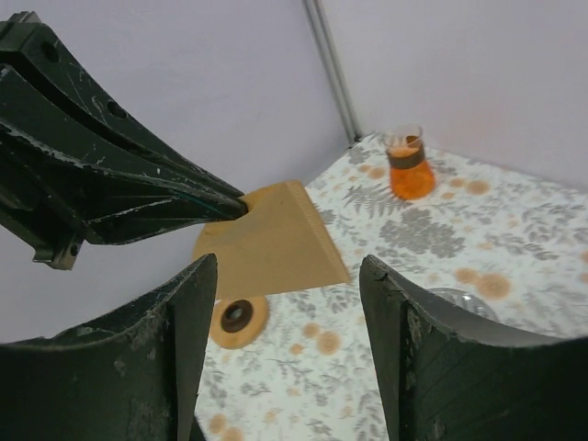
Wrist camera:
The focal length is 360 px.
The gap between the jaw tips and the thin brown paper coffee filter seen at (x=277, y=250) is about 2.6 in.
